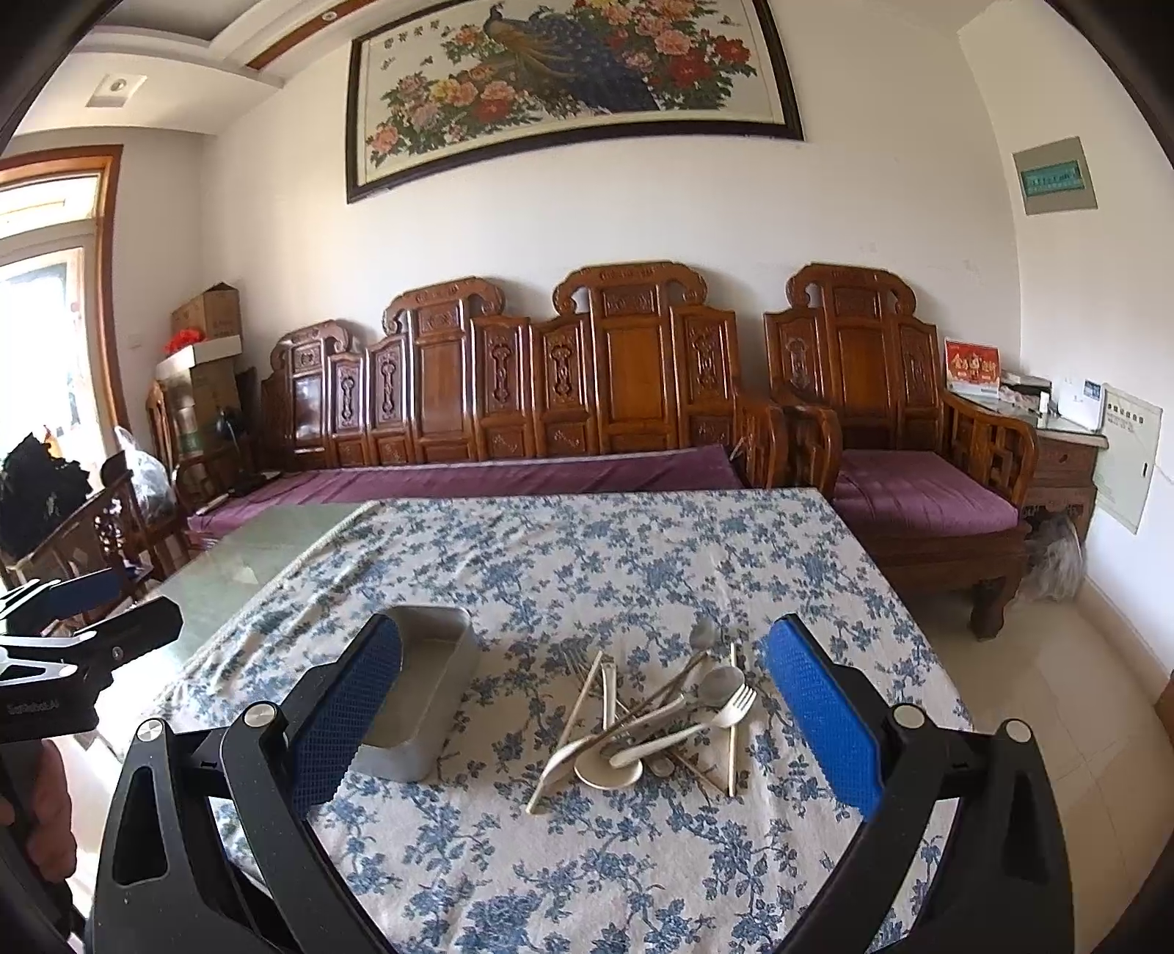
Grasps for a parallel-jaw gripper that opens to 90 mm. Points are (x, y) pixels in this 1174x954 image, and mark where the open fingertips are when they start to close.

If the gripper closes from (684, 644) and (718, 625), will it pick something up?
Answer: Yes

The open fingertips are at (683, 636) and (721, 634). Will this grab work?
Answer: Yes

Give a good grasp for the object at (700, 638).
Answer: [[682, 634], [724, 636]]

